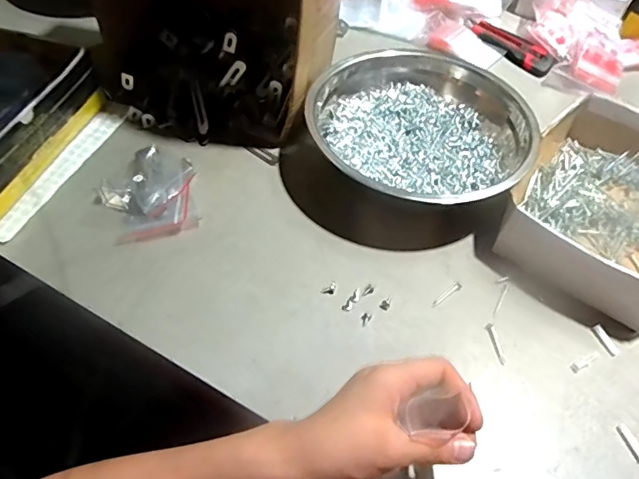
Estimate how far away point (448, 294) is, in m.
0.483
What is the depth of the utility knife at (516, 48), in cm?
75.8
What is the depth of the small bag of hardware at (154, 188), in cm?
52.6
